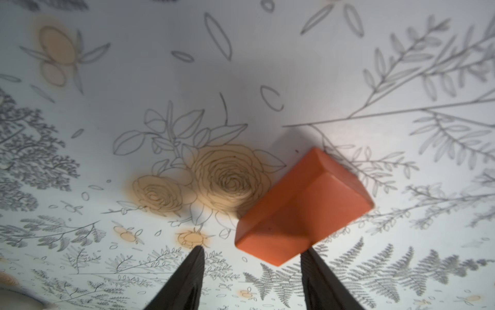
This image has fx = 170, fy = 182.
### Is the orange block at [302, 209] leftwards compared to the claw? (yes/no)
no

